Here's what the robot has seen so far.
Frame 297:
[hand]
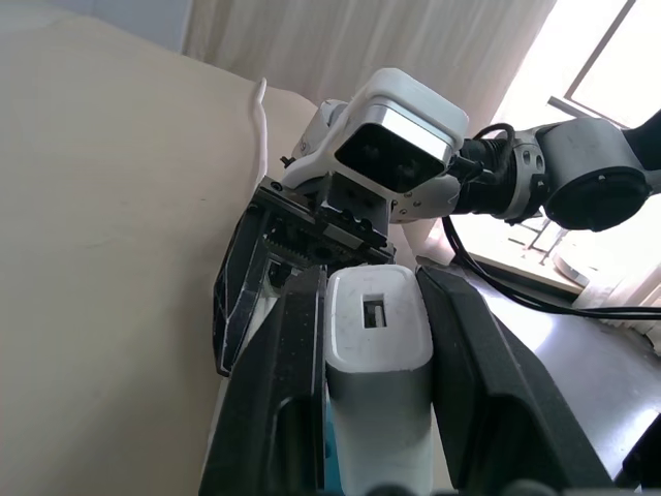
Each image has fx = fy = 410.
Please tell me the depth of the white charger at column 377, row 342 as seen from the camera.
About 78 mm
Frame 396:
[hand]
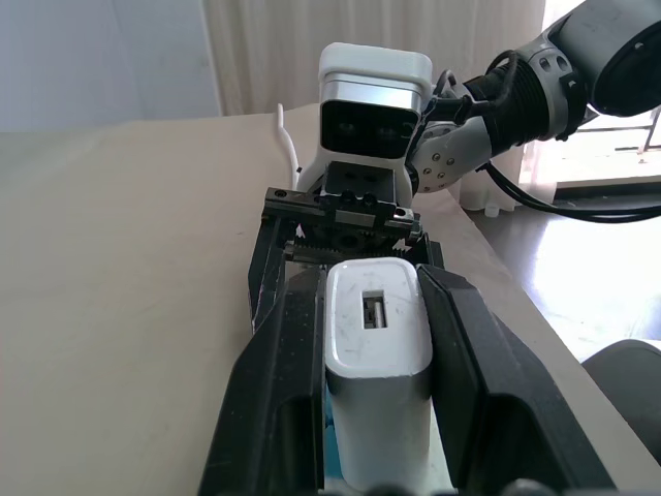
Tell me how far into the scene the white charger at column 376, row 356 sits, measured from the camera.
About 77 mm
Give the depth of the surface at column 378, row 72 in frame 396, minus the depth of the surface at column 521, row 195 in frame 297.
-128 mm
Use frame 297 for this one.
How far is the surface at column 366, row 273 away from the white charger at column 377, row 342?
About 21 mm
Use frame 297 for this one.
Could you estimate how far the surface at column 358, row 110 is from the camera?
About 168 mm
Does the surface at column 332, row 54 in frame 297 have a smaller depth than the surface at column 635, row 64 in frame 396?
Nope
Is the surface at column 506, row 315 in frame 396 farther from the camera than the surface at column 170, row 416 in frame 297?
Yep
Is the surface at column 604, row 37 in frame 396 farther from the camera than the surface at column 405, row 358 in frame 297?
Yep
